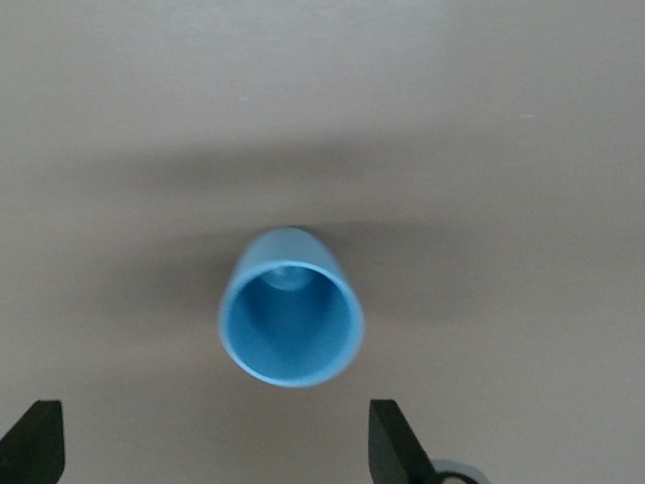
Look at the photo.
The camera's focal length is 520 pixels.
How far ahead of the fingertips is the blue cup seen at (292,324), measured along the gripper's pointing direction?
20.4 cm more.
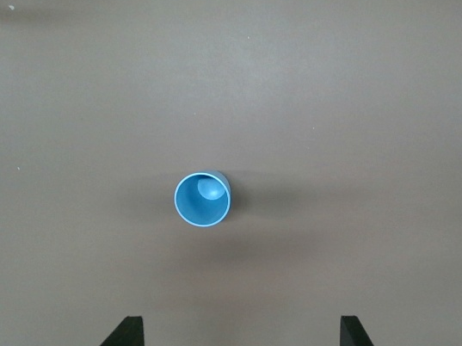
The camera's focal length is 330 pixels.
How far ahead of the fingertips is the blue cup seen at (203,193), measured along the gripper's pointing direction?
41.0 cm more.
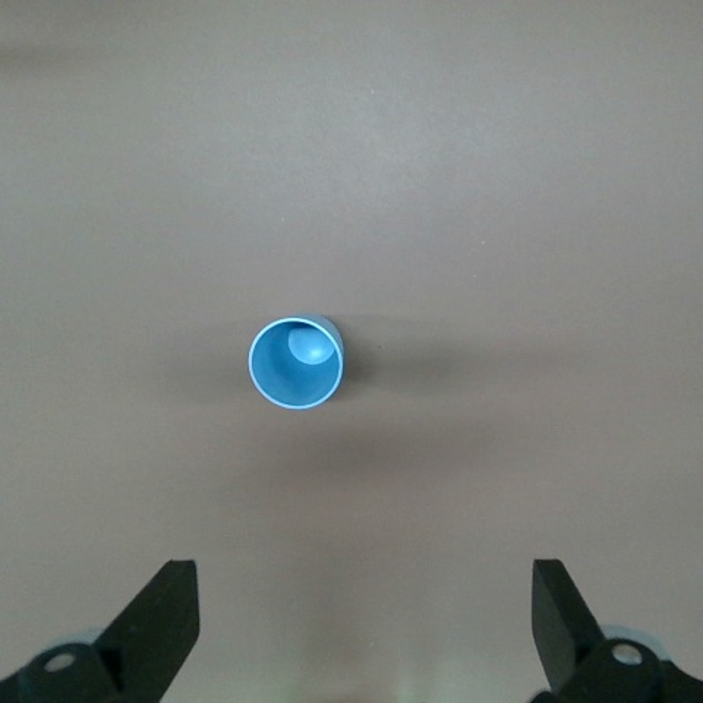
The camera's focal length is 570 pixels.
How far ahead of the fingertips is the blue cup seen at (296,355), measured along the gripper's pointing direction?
41.6 cm more.
